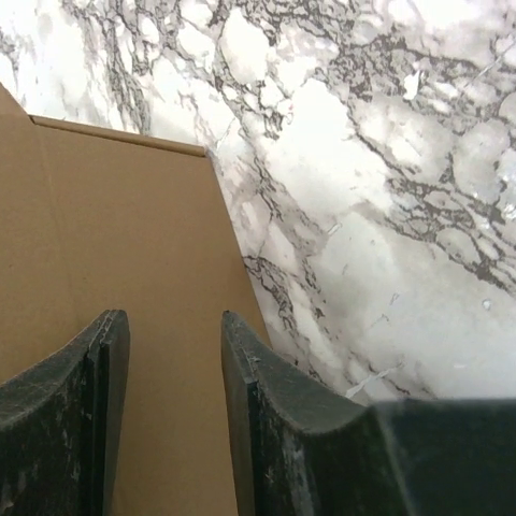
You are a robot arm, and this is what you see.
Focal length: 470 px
After going 15 mm forward, am I still short of the box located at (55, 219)? (yes/no)
Answer:
yes
how far is the box off the gripper centerline, left or right? Use a full sentence.
Answer:
Measured sideways from the fingers, the position of the box is 42 mm to the left.
